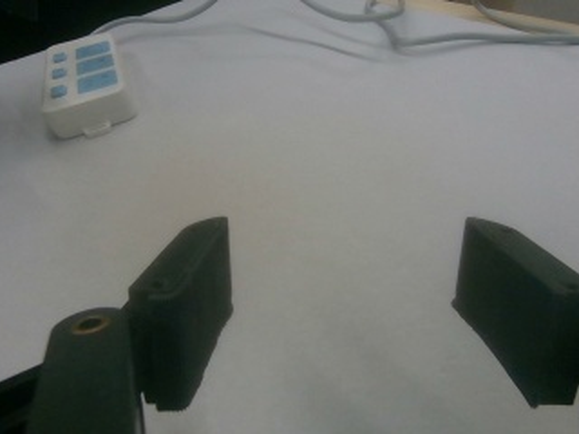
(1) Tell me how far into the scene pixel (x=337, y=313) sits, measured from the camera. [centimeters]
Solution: 20.0 centimeters
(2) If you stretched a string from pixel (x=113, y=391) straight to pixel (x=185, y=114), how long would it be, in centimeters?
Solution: 32.0 centimeters
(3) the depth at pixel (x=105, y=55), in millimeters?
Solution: 380 millimeters
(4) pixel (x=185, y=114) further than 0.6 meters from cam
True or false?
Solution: false
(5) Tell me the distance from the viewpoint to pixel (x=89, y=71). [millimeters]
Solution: 363 millimeters
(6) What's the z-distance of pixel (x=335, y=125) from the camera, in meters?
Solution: 0.310 meters
